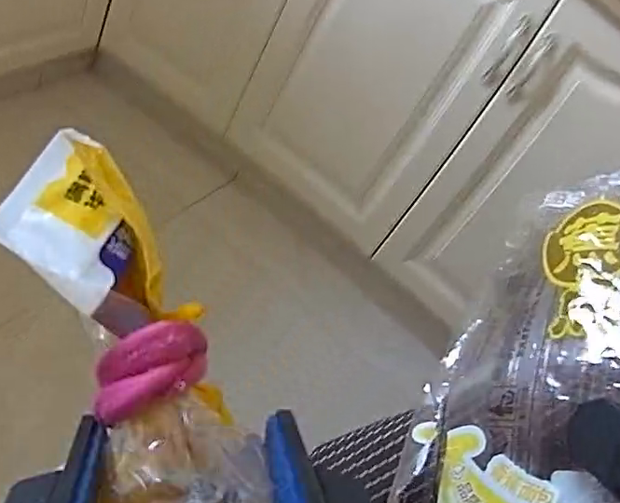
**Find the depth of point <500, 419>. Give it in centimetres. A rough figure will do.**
About 16 centimetres from the camera.

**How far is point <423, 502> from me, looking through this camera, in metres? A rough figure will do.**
I'd estimate 0.17 metres.

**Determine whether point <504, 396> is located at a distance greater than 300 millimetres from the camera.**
No

